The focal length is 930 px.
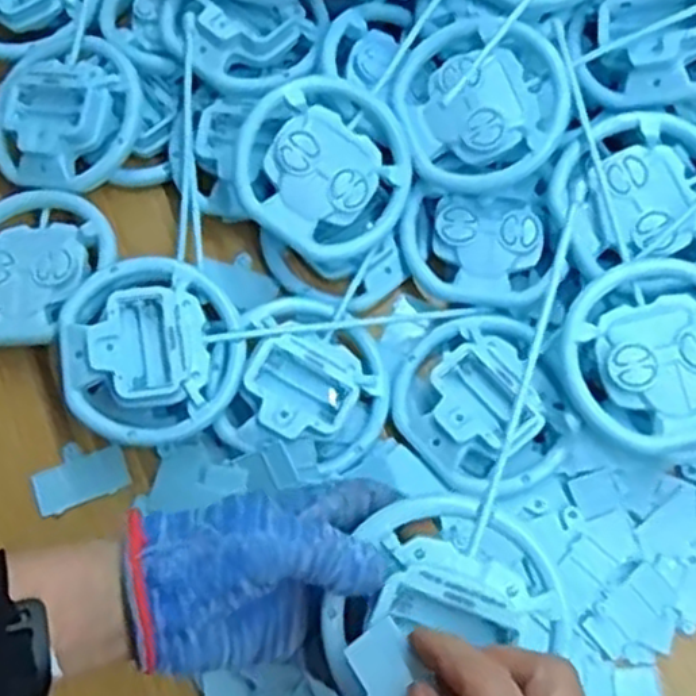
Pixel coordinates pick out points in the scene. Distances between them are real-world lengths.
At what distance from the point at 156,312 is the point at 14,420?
11.6cm

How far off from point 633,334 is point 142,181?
31.3 centimetres

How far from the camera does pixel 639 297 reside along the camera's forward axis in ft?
1.714

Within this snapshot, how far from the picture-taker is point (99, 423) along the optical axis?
1.663 ft

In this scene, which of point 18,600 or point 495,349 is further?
point 495,349

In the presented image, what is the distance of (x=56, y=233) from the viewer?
0.554 meters

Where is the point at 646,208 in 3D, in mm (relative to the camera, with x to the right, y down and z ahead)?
(173, -81, 539)

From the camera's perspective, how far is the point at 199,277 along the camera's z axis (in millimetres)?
531

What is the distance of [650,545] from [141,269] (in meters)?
0.327

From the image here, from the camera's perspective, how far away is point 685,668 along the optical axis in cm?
52.8

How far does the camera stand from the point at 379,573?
0.391 meters

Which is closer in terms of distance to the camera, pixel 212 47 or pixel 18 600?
pixel 18 600

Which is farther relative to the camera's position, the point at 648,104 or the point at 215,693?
the point at 648,104

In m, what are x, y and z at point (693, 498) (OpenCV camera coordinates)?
(0.199, 0.086, 0.545)

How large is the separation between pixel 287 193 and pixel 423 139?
9.1 centimetres

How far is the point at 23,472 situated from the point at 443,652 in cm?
29.0

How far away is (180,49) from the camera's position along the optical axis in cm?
57.3

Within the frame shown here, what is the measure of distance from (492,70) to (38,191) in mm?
286

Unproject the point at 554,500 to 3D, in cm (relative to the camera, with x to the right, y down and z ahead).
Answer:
(11.6, 8.5, 53.0)

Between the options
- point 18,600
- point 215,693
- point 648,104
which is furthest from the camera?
point 648,104

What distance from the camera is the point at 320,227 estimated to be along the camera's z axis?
0.552 metres

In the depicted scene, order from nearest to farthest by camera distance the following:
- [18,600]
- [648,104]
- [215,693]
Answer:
[18,600]
[215,693]
[648,104]

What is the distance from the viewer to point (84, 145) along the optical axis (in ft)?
1.836
